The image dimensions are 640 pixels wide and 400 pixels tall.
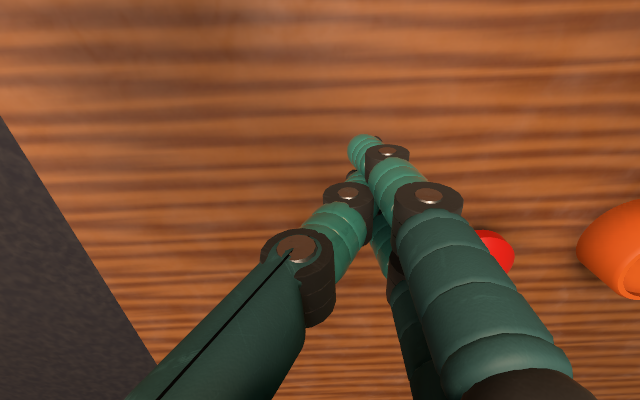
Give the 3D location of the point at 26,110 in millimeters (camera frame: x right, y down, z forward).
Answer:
(-266, -81, 261)

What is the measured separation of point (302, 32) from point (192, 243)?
25.9 cm

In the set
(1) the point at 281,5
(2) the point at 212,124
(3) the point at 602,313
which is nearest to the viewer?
(1) the point at 281,5

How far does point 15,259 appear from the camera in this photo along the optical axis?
1337 millimetres

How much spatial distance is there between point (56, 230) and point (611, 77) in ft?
5.748

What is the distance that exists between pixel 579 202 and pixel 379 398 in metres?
0.474

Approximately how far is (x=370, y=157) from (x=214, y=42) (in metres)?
0.205

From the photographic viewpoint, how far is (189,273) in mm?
370

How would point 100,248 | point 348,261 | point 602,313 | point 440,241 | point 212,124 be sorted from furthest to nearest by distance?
point 602,313 → point 100,248 → point 212,124 → point 348,261 → point 440,241

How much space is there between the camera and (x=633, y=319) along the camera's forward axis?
0.445 m

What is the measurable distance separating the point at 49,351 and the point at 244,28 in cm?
237.0

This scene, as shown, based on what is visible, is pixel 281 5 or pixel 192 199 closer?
pixel 281 5

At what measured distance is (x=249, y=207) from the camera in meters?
0.321

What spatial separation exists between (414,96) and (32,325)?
226.3cm

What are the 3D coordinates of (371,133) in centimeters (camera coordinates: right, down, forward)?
(5.0, -6.5, 28.1)

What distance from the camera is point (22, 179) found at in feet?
3.709

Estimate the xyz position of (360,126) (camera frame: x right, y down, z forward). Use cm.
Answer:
(3.9, -7.1, 27.7)

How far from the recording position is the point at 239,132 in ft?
0.908

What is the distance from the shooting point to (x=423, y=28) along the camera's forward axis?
0.236 meters

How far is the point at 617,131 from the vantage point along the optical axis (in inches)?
11.29

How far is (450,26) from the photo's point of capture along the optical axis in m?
0.236

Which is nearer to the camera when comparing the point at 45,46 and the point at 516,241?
the point at 45,46
